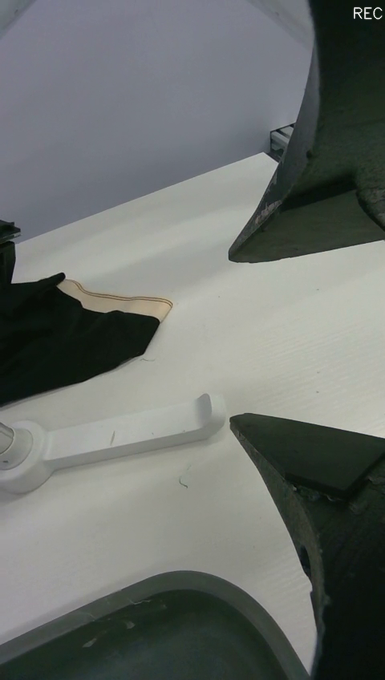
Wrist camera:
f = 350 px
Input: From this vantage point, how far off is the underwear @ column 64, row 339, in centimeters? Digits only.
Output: 39
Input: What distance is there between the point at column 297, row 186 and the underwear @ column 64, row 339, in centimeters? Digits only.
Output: 36
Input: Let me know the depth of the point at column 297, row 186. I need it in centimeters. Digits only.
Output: 8
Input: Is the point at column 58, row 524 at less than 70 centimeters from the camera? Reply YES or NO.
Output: YES.
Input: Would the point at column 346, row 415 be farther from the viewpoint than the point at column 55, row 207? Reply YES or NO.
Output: NO.
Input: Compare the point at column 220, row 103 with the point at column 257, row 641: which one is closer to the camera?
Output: point at column 257, row 641
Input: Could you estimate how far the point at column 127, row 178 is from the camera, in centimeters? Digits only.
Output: 65
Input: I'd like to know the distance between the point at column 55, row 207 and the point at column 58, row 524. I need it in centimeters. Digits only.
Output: 56
